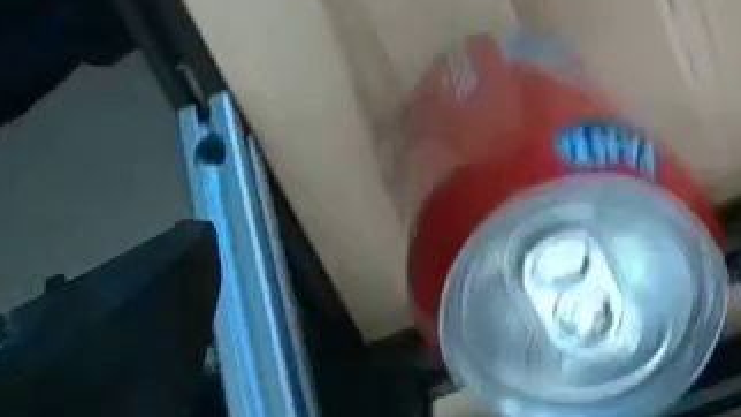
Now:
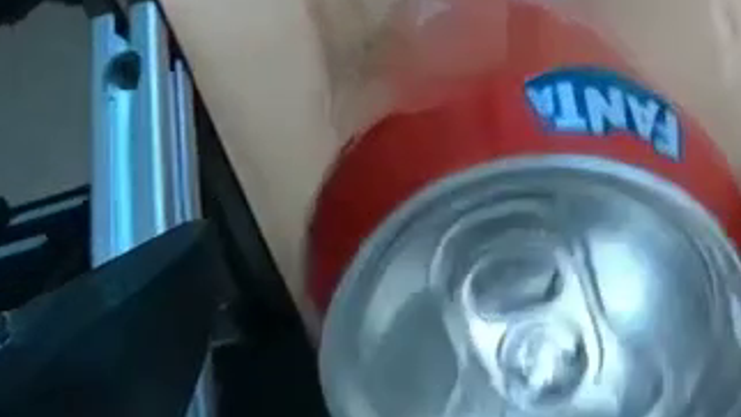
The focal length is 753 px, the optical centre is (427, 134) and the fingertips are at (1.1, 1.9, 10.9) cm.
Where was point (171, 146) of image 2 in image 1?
[257, 206]
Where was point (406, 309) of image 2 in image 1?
[488, 295]
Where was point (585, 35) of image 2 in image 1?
[583, 94]
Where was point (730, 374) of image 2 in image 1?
[707, 318]
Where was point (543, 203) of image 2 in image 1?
[571, 213]
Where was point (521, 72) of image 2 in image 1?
[545, 126]
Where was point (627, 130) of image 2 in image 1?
[621, 159]
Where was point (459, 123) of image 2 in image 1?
[508, 165]
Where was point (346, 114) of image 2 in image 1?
[404, 168]
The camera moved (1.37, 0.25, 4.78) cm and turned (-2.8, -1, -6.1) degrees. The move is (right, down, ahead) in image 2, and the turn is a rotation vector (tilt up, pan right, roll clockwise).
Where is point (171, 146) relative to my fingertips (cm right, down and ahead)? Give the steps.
Same point in image 1: (257, 206)
Lens distortion: small
Corrected for the turn = (257, 206) rotated by (2.8, 1, 6.1) degrees = (267, 151)
Disparity in x = 267 - 171 = 96 px
Pixels from centre = 267 - 427 = -160 px
Depth = (focal length · move right - pixels from centre · move ahead) / disparity = (753 · 1.37 - (-160) · 4.78) / 96 = (1031.61 - (-764.8)) / 96 = 1796.41 / 96 = 18.7 cm
Right of the camera = (x - centre x) · depth / focal length = (171 - 427) · 18.7 / 753 = -6.4 cm
Down from the camera = (y - centre y) · depth / focal length = (146 - 134) · 18.7 / 753 = 0.3 cm
From the fingertips = (right, down, depth) - fingertips = (-6.4, 0.3, 18.7) - (1.1, 1.9, 10.9) = (-7.5, -1.6, 7.8) cm
Is that point where the fingertips would close? no
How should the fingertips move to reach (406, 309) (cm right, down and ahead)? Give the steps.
Same point in image 1: (488, 295)
Lens distortion: small
Corrected for the turn = (488, 295) rotated by (2.8, 1, 6.1) degrees = (485, 263)
Disparity in x = 485 - 406 = 79 px
Pixels from centre = 485 - 427 = 58 px
Depth = (focal length · move right - pixels from centre · move ahead) / disparity = (753 · 1.37 - 58 · 4.78) / 79 = (1031.61 - 277.24) / 79 = 754.37 / 79 = 9.5 cm
Right of the camera = (x - centre x) · depth / focal length = (406 - 427) · 9.5 / 753 = -0.3 cm
Down from the camera = (y - centre y) · depth / focal length = (309 - 134) · 9.5 / 753 = 2.2 cm
From the fingertips = (right, down, depth) - fingertips = (-0.3, 2.2, 9.5) - (1.1, 1.9, 10.9) = (-1.4, 0.3, -1.4) cm
Is that point where the fingertips would close? yes
